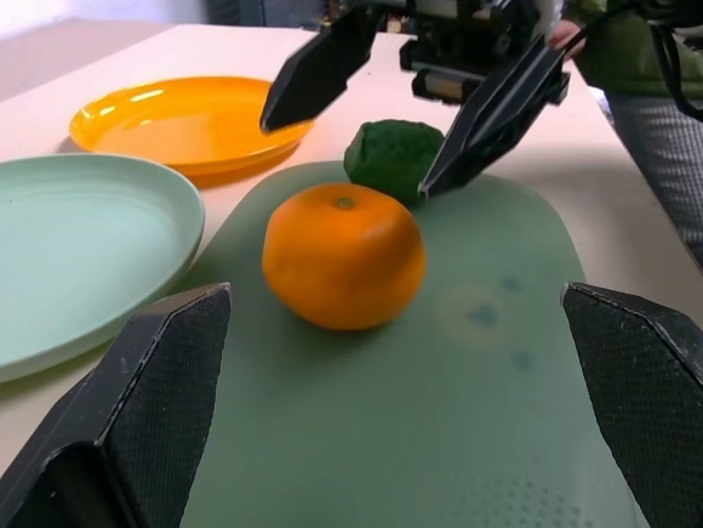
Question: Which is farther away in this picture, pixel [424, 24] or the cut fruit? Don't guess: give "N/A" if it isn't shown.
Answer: N/A

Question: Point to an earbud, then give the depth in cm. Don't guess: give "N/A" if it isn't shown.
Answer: N/A

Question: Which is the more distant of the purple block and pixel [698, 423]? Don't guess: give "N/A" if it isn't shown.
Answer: N/A

